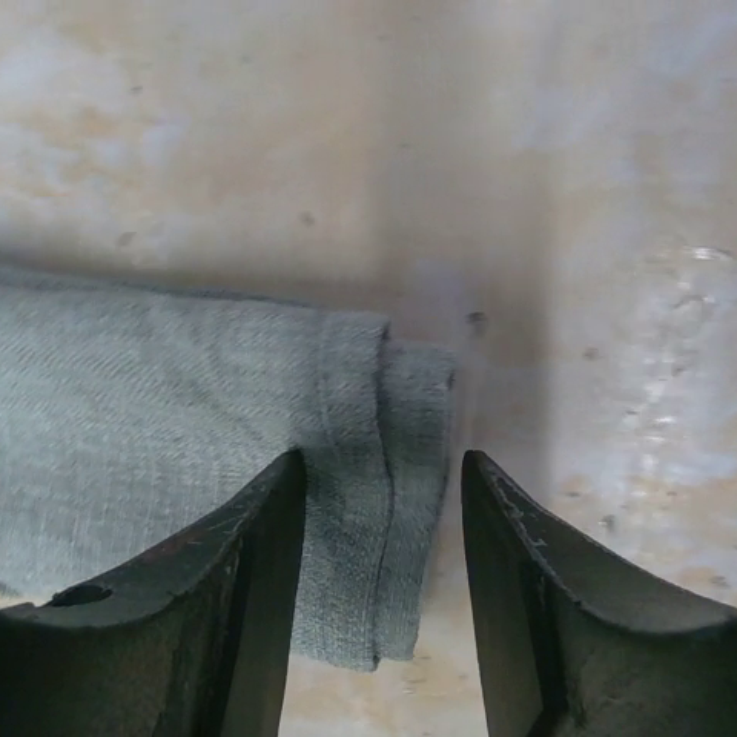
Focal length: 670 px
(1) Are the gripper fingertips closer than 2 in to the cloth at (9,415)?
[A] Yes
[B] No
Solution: [B] No
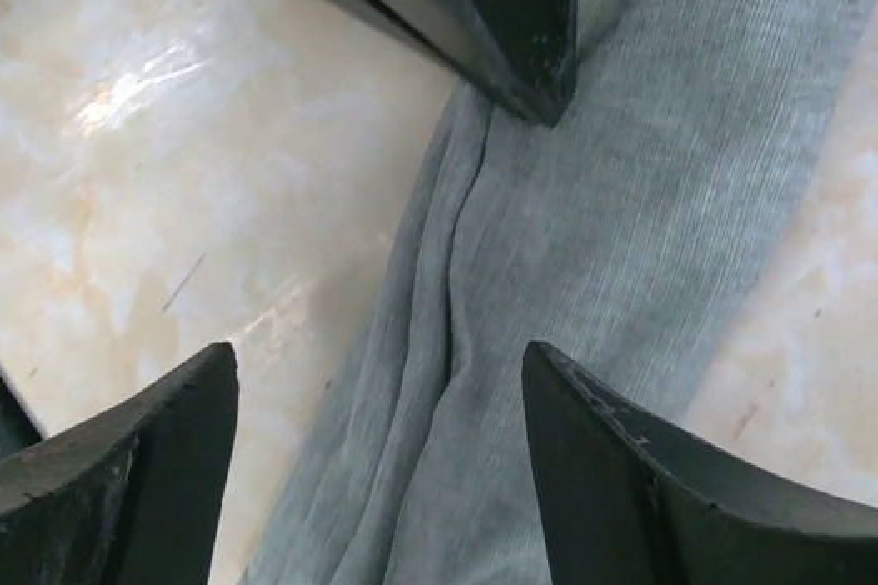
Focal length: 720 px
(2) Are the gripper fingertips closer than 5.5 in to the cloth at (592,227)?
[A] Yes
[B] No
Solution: [A] Yes
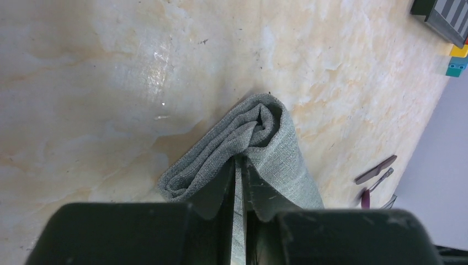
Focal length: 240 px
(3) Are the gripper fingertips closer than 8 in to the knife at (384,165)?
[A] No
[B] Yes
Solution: [A] No
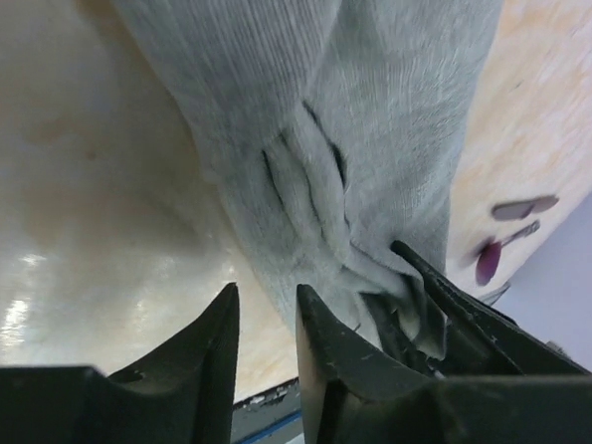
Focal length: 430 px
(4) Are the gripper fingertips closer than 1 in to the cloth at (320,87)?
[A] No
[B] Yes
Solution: [A] No
